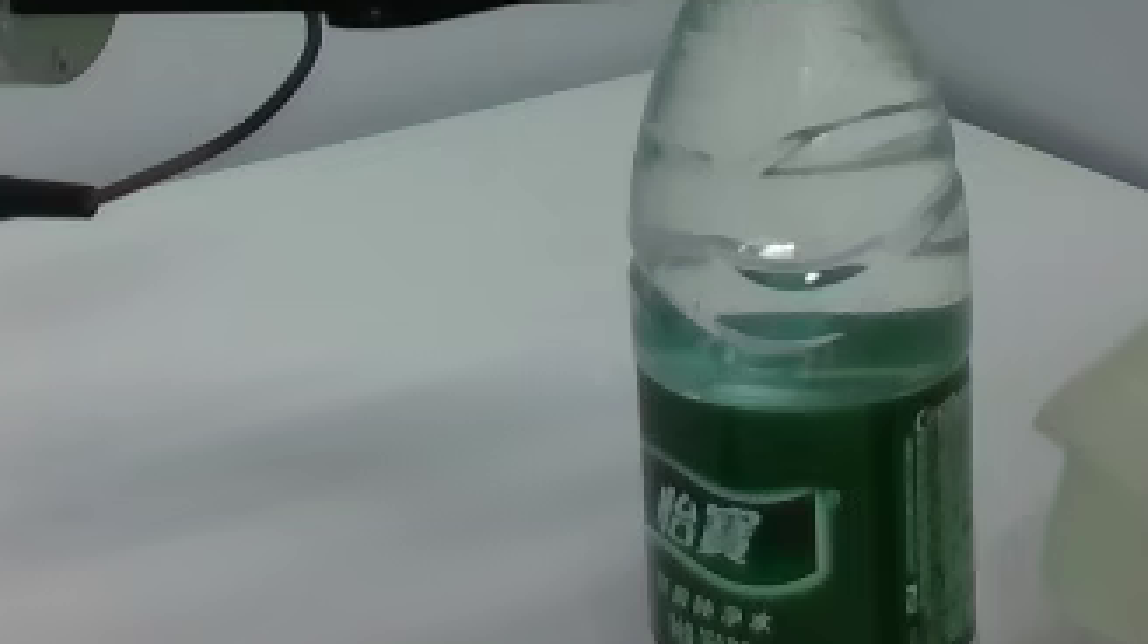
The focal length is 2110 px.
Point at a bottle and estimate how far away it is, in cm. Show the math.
Location: (796, 215)
Opposite edges: (635, 318), (968, 312)
Size in the image = sqrt((968 - 635)^2 + (318 - 312)^2) = 333 px
True size: about 5.6 cm
Distance = focal length * true size / size in the image = 2110 * 5.6 / 333 = 35.5 cm
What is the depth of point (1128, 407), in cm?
41.1
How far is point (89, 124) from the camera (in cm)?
79.5
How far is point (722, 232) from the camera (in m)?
0.344
